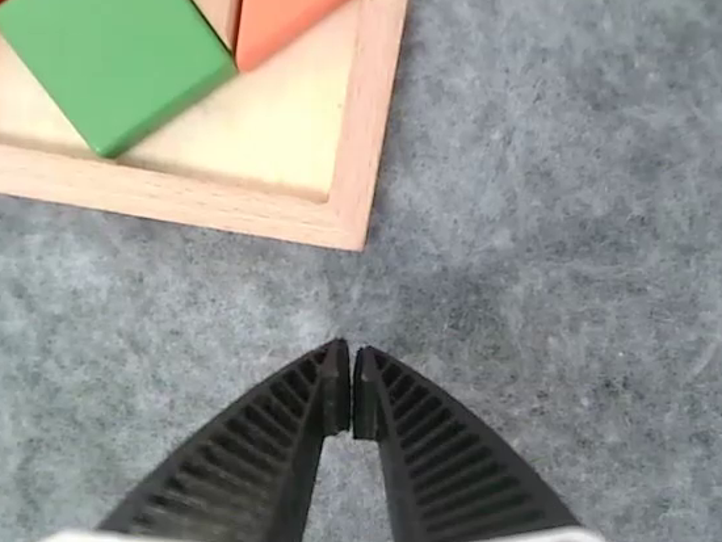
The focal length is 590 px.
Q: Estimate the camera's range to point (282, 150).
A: Depth: 0.139m.
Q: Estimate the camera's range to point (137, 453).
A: Depth: 0.147m.
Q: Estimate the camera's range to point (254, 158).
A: Depth: 0.139m.
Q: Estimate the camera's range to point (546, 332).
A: Depth: 0.149m.
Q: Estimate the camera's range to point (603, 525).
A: Depth: 0.156m.
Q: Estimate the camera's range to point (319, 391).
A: Depth: 0.115m.
